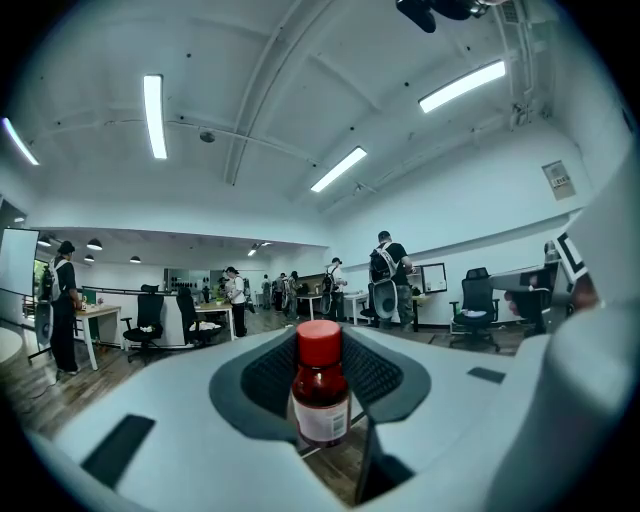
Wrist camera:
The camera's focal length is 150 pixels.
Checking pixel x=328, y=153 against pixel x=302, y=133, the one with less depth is pixel x=302, y=133.
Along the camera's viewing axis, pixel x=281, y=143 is 2.2 m out.
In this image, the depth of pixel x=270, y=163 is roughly 2.7 m.
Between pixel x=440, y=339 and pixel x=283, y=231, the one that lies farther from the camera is pixel x=283, y=231.
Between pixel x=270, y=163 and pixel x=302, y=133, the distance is 0.9 m.
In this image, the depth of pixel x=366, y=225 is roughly 3.5 m.
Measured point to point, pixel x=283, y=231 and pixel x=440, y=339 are 3.8 m apart.
